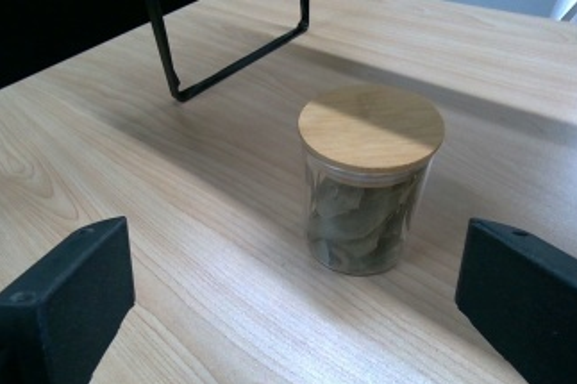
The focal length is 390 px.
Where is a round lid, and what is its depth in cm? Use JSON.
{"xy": [372, 125], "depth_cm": 18.2}
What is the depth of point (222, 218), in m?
0.267
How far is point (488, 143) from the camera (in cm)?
29.3
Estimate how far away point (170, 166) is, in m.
0.310
